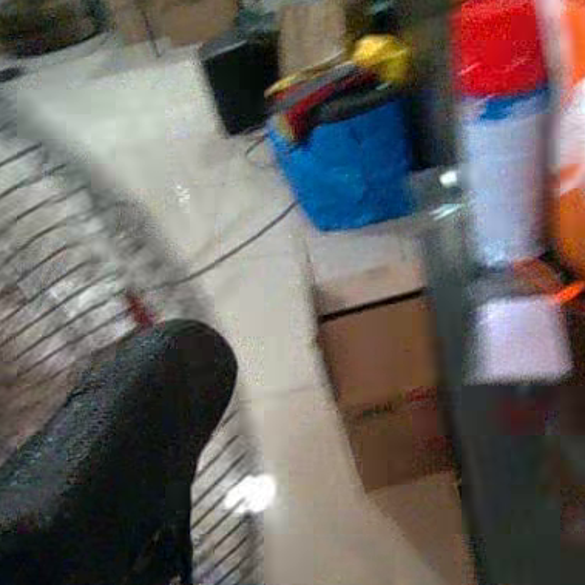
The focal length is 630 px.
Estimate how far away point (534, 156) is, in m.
0.432
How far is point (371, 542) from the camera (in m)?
0.936
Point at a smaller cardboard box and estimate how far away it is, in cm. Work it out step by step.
Position in the image: (374, 315)
Edge pixels: (361, 273), (410, 481)
Size in the image = √((410 − 361)² + (481 − 273)²) = 214 px
Real size ≈ 35.7 cm
Distance from the camera = focal length × real size ÷ size in the image = 630 × 35.7 ÷ 214 = 105.1 cm
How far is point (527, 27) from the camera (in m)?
0.380
